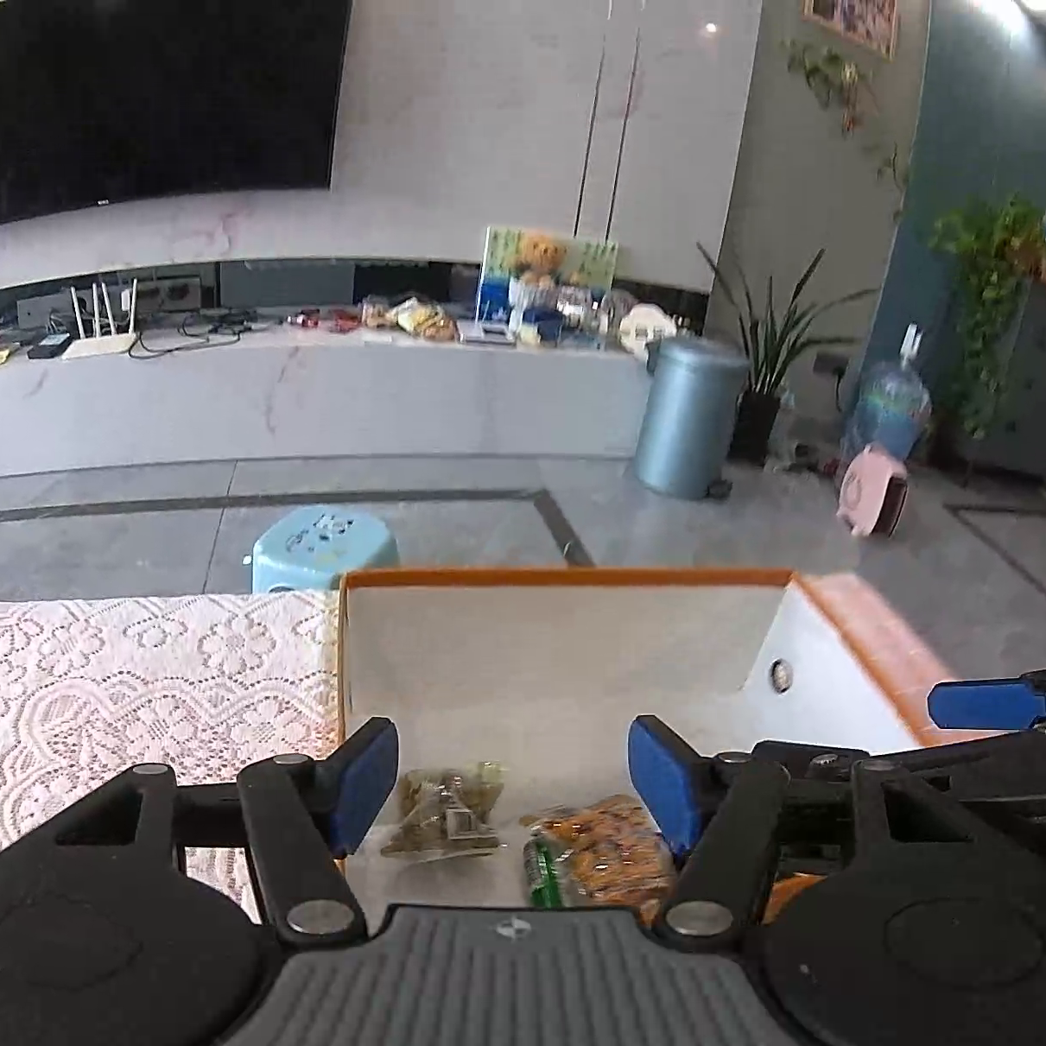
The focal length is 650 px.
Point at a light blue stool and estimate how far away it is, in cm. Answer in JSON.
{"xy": [325, 543], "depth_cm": 102.5}
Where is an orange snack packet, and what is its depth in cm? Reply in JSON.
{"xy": [610, 850], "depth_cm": 30.5}
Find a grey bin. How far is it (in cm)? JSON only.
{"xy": [687, 415], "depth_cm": 156.7}
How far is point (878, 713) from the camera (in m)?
0.32
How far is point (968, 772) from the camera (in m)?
0.11
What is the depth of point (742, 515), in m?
1.64
